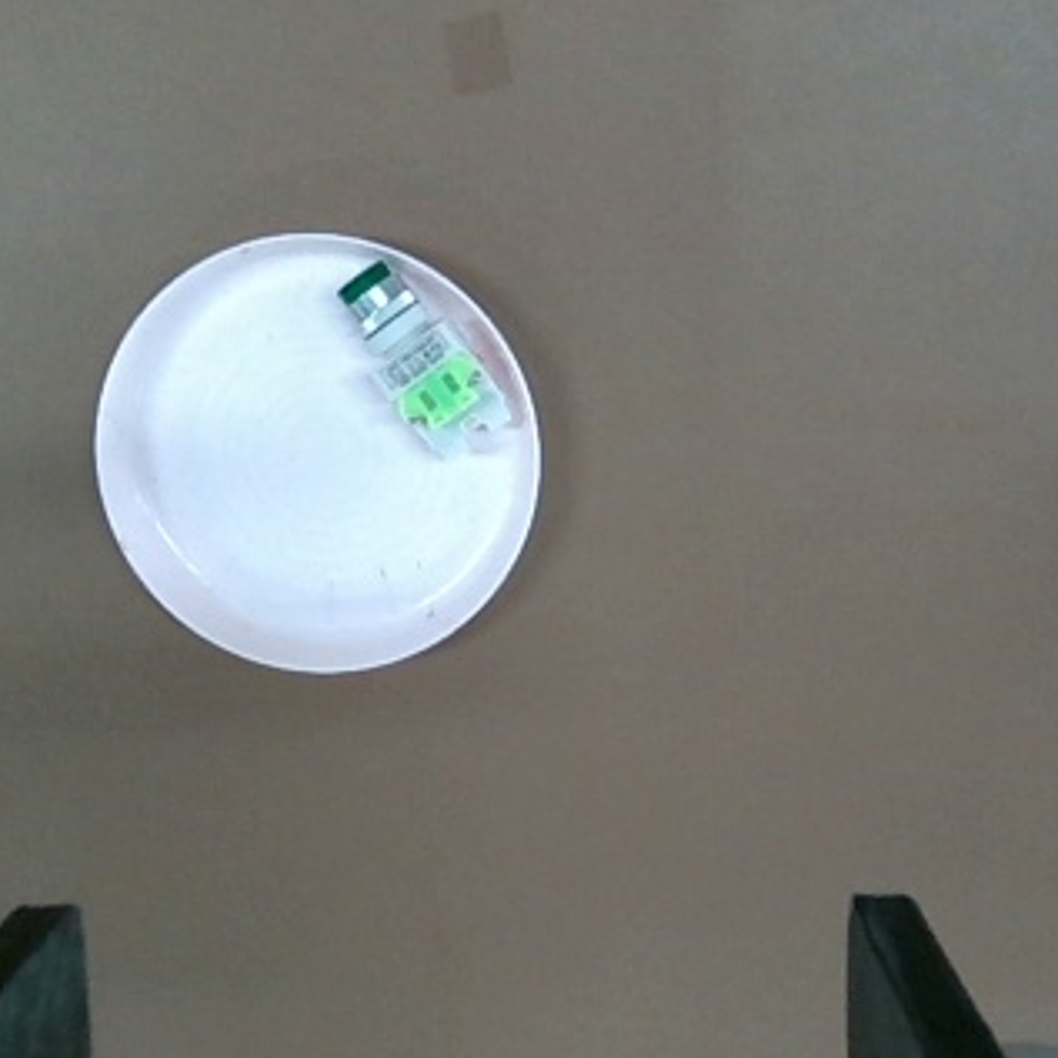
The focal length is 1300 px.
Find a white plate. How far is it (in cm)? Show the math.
Position in the image: (268, 542)
Edge pixels: (95, 453), (542, 453)
Size in pixels = 542 - 95 = 447 px
Actual size ≈ 18.8 cm
Distance from the camera = focal length × actual size / size in pixels = 1300 × 18.8 / 447 = 54.7 cm
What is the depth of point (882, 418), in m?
0.55
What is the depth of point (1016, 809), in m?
0.58
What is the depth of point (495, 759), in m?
0.58
